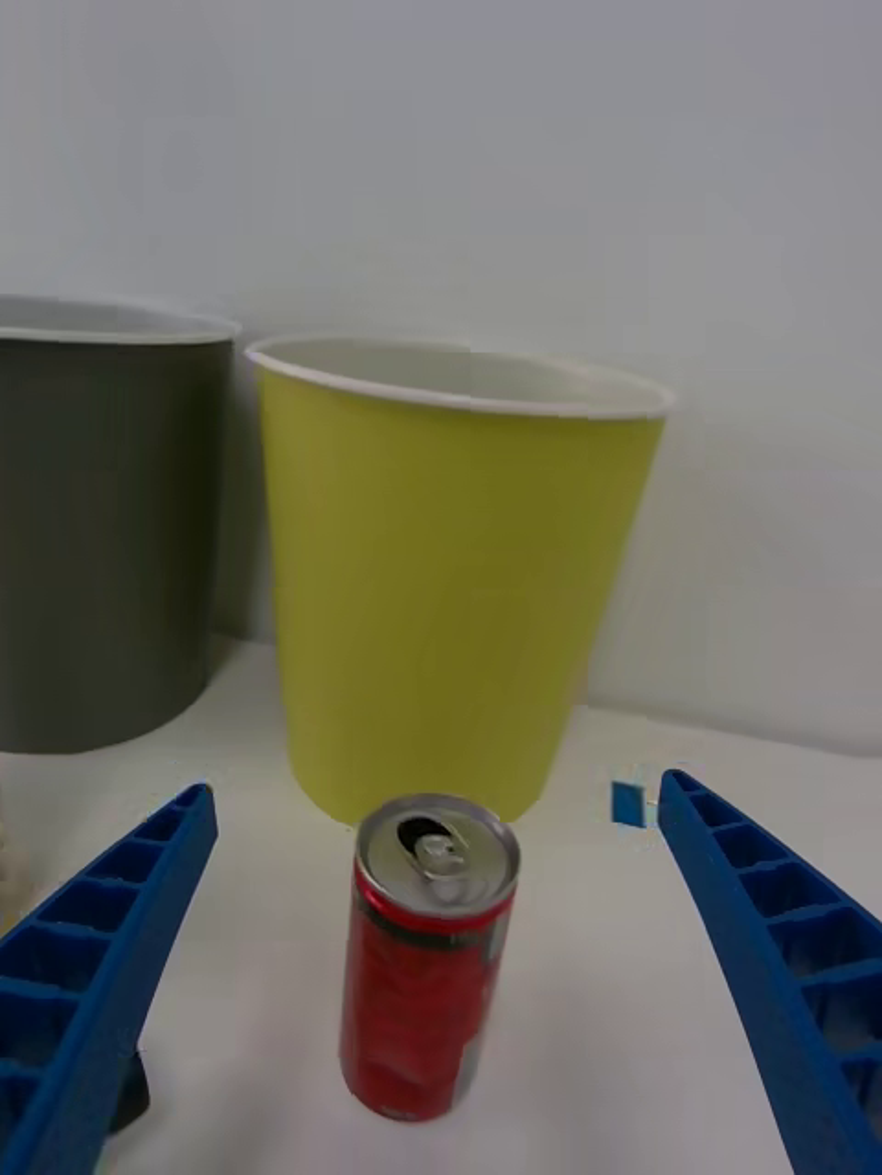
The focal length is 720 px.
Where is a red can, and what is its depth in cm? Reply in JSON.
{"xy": [430, 900], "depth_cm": 20.9}
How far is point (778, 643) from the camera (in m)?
0.478
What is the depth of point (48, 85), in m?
0.418
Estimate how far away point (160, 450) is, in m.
0.354
